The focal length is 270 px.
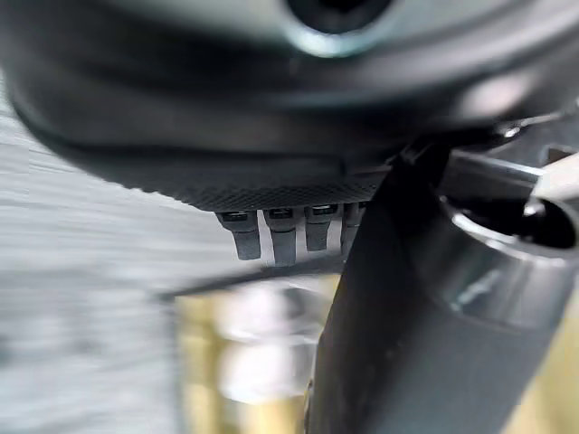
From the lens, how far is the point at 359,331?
0.229 feet

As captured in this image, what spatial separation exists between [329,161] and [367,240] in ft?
0.07

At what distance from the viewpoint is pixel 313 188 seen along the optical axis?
0.08m

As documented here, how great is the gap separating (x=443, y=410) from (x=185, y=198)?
0.09 m

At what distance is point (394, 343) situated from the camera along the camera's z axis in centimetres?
6.1

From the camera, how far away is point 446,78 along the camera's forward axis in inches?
1.77

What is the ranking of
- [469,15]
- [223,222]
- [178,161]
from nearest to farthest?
[469,15], [178,161], [223,222]

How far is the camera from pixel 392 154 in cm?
6.0

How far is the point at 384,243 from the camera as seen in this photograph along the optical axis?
0.207 feet

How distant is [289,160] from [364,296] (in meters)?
0.04

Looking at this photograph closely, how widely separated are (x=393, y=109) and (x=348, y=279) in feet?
0.15

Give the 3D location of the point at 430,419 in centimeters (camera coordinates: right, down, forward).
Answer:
(2.9, 4.3, 6.2)

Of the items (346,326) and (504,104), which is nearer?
(504,104)

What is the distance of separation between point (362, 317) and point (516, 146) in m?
0.05

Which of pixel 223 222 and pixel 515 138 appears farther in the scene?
pixel 223 222

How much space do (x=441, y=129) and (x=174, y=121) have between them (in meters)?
0.05

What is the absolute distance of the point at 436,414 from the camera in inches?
2.42

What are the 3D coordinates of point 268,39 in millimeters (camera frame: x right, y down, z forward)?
(-5, -28, 41)

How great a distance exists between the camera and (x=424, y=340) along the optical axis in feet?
0.18

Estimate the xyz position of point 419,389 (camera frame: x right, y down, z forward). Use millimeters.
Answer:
(26, 35, 60)

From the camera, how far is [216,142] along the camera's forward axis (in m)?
0.06

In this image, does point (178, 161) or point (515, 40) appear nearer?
point (515, 40)

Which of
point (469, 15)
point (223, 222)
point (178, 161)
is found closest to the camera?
point (469, 15)
